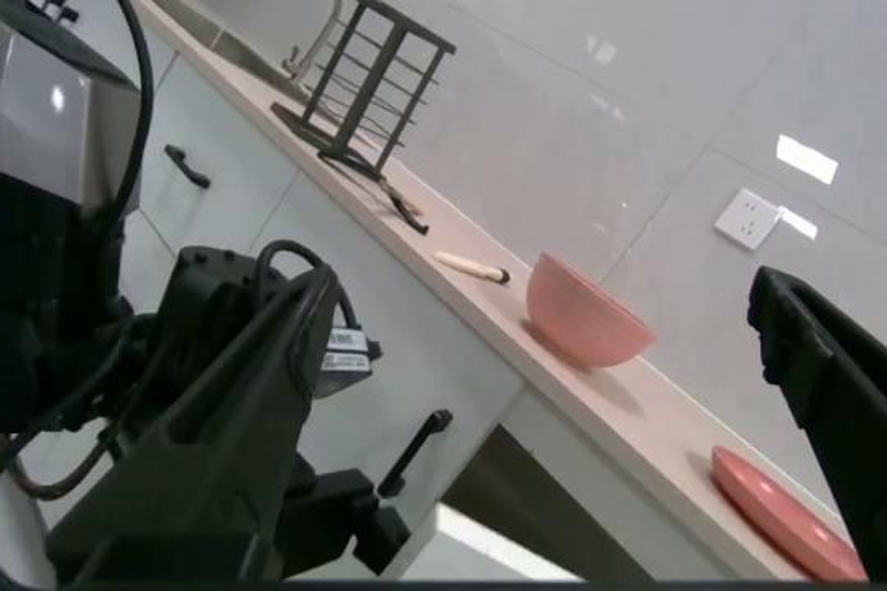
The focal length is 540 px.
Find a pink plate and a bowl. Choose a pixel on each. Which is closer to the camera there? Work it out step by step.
Pink plate: at (777, 514), depth ≈ 41.0 cm
Bowl: at (595, 334), depth ≈ 48.5 cm
Compare the depths: 41.0 < 48.5
Closer: pink plate
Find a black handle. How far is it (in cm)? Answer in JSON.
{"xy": [441, 417], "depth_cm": 47.7}
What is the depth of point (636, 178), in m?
1.045
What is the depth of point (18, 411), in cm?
26.1
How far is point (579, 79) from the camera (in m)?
1.133
